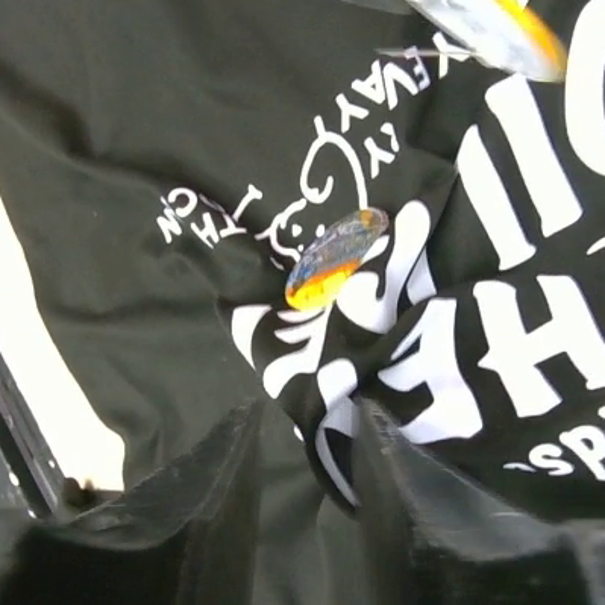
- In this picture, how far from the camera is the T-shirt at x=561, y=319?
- Approximately 17.0 cm.
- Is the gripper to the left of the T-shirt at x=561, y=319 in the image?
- Yes
